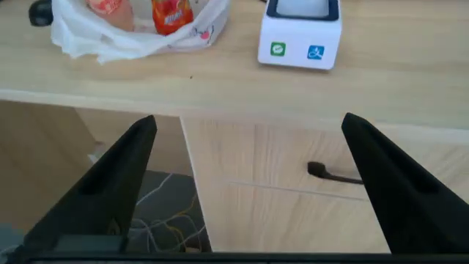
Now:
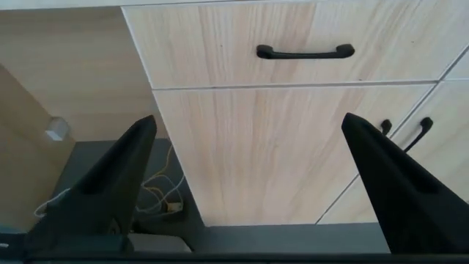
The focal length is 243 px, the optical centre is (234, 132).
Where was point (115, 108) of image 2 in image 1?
[154, 145]
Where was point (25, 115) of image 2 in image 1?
[76, 139]
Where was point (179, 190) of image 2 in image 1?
[199, 236]
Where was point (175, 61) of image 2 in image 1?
[223, 162]
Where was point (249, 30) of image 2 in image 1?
[304, 152]
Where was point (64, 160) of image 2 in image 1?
hidden
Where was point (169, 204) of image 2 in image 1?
[187, 248]
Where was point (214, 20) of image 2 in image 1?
[270, 141]
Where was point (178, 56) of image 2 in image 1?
[226, 159]
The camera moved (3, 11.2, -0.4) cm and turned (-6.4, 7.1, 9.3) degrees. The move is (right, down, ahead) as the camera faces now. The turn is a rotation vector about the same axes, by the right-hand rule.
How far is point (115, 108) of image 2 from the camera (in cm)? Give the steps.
Match in image 1: (154, 145)
Lens distortion: small
Corrected for the turn = (154, 145) rotated by (6.4, -7.1, -9.3) degrees = (121, 134)
Disparity in y = 134 − 108 = 26 px
Pixels from centre = 134 − 132 = 2 px
Depth = (focal length × move down − pixels from centre × move ahead) / disparity = (243 × 11.2 − 2 × (-0.4)) / 26 = (2721.6 − (-0.8)) / 26 = 2722.4 / 26 = 104.7 cm
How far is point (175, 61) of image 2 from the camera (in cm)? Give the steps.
Match in image 1: (223, 162)
Lens distortion: small
Corrected for the turn = (223, 162) rotated by (6.4, -7.1, -9.3) degrees = (196, 139)
Disparity in y = 139 − 61 = 78 px
Pixels from centre = 139 − 132 = 7 px
Depth = (focal length × move down − pixels from centre × move ahead) / disparity = (243 × 11.2 − 7 × (-0.4)) / 78 = (2721.6 − (-2.8)) / 78 = 2724.4 / 78 = 34.9 cm
